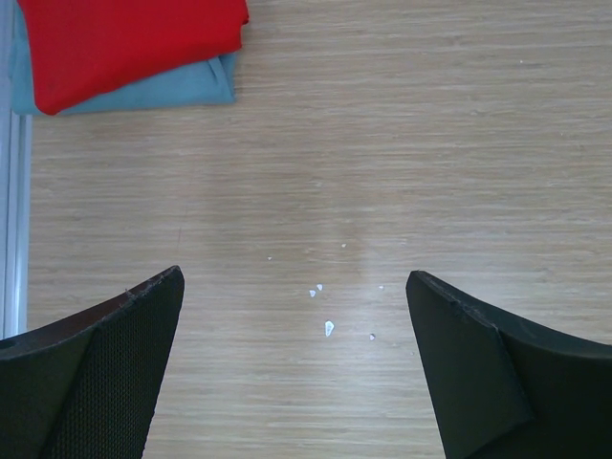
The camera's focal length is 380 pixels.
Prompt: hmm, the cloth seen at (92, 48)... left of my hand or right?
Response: left

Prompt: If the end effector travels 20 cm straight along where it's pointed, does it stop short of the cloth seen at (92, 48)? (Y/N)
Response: Y

